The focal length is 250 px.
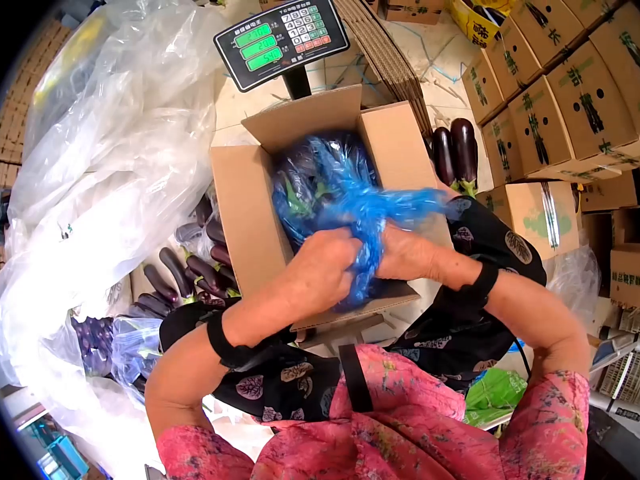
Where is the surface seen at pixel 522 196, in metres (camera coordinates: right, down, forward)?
(0.493, -0.115, 0.447)

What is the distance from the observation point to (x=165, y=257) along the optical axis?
72.7 centimetres

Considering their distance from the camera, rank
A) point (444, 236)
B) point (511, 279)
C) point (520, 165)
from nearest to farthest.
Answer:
point (511, 279) < point (444, 236) < point (520, 165)

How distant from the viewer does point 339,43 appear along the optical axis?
37.1 centimetres

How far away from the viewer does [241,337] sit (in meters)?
0.213

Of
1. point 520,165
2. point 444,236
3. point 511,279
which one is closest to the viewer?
point 511,279

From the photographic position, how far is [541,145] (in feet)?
1.164

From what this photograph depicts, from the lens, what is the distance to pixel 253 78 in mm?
394

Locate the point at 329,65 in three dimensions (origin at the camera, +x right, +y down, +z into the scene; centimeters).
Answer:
(1.3, -58.5, 67.2)

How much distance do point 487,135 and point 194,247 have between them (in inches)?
39.41

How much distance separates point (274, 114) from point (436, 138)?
50.4 cm

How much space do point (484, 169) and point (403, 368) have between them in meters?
0.665

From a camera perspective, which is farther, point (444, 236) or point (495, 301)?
point (444, 236)

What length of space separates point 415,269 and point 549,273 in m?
0.778

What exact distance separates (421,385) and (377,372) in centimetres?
8.1

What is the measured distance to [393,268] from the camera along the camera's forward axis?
25.5 cm

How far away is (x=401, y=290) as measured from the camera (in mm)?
339

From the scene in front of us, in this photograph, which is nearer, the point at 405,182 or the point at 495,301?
the point at 495,301

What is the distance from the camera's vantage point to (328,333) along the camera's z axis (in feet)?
2.214

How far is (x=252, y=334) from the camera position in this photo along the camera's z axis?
8.51 inches

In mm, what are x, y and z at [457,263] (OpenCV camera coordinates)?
(142, 24, 227)

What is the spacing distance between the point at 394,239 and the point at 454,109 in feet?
2.211
